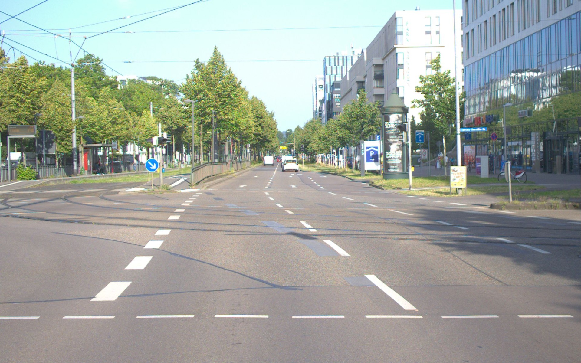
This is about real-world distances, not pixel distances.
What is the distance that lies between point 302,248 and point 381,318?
6527 millimetres

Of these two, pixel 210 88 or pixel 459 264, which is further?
pixel 210 88

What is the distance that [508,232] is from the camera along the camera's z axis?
19645 mm

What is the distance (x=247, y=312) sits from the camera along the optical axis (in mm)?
10024

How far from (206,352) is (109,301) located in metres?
2.98

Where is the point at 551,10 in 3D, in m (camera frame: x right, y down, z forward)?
(19.59, -12.37, 77.22)

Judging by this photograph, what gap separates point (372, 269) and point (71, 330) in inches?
209

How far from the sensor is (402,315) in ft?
32.2

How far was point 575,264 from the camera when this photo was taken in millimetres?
14062

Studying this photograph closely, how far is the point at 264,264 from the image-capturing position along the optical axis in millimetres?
14107

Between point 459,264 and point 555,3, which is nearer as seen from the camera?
point 459,264

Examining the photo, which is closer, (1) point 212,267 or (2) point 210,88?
(1) point 212,267

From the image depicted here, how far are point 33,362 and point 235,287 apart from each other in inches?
168

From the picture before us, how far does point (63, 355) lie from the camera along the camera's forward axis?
311 inches

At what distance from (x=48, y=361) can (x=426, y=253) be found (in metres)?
8.62

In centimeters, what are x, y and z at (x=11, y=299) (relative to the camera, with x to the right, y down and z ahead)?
(-290, 127, 1089)

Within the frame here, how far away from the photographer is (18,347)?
8234 millimetres

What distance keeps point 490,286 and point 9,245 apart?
9175mm

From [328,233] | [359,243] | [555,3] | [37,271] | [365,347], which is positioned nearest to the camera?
[365,347]

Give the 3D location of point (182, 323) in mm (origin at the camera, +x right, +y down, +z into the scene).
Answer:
(-961, 1306, 9346)

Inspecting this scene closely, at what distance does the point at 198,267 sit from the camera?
545 inches

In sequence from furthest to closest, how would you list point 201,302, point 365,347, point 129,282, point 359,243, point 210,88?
1. point 210,88
2. point 359,243
3. point 129,282
4. point 201,302
5. point 365,347

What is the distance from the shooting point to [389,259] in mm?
14579
